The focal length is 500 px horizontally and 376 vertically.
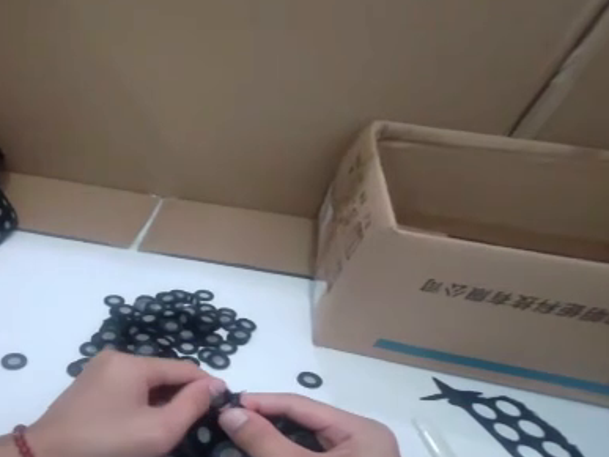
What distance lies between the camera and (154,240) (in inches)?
21.32

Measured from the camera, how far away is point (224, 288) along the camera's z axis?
488 mm

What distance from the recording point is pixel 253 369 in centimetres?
38.4

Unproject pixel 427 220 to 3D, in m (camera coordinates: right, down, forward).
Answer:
(0.133, -0.007, 0.675)

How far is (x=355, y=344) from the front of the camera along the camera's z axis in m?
0.436

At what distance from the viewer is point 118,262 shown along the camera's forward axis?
0.483 meters

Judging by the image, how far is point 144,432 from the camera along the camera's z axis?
0.207m

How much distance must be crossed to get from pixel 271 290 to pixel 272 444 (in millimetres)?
279

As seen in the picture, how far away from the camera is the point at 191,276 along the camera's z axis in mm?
492

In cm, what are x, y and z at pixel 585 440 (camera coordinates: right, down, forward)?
(19.6, 20.7, 41.9)

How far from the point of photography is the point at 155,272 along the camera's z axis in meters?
0.483

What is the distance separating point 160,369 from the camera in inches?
9.30

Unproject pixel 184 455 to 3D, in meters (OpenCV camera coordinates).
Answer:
(-0.056, 0.153, 0.231)
